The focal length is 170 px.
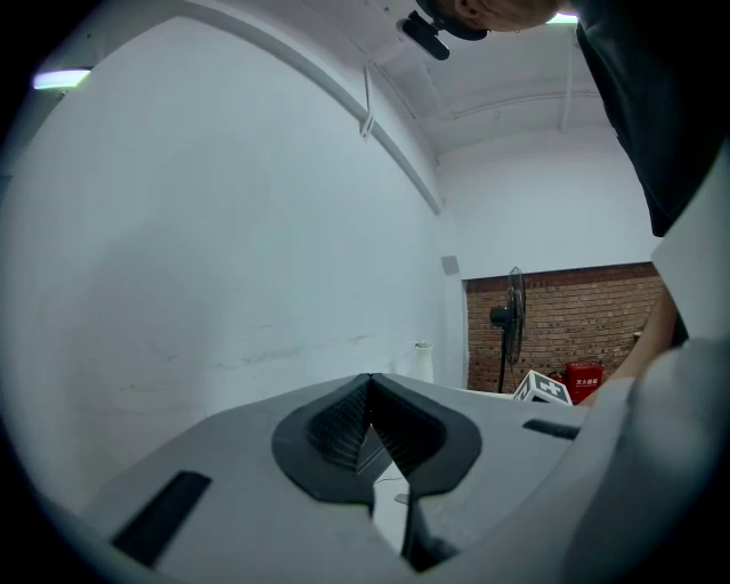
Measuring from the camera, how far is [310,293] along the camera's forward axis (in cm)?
46.3

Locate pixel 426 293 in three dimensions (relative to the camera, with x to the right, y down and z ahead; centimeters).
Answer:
(43.1, 1.9, 119.9)

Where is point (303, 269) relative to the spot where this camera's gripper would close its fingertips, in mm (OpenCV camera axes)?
(-176, -112, 342)

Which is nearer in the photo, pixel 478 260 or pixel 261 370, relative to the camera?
pixel 261 370

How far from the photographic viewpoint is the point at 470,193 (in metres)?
1.63

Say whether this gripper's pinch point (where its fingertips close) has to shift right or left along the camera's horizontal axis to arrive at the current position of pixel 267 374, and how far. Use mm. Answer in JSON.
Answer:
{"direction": "left", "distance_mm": 236}

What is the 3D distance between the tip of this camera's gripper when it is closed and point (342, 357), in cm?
46.3

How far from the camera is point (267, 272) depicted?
1.222ft

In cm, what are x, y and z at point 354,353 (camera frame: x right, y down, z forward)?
(-4.1, 21.5, 57.7)

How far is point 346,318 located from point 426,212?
130.6cm

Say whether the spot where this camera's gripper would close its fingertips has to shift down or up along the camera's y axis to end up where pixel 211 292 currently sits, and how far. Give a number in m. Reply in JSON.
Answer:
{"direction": "up", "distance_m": 0.051}

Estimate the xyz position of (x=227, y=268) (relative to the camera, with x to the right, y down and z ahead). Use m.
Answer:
(-0.287, -0.047, 0.301)

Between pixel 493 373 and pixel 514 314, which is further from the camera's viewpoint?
pixel 493 373

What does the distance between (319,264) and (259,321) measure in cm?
23.2

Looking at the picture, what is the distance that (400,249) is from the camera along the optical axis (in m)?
0.92

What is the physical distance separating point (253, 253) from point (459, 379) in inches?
80.14

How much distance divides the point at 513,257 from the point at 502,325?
0.72 metres

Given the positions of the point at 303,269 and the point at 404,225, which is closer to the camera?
the point at 303,269

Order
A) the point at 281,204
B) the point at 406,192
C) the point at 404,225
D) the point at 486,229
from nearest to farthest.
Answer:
the point at 281,204 → the point at 404,225 → the point at 406,192 → the point at 486,229

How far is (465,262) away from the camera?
1.65 m

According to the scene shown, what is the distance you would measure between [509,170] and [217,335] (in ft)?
8.68

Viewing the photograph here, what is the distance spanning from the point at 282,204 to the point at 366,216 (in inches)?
14.98

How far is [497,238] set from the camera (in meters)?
1.48

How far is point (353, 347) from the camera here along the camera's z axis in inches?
22.61

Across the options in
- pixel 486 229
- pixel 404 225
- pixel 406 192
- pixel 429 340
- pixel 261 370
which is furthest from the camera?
pixel 486 229

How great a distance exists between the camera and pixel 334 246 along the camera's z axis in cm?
54.5

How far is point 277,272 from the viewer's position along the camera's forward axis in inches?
15.45
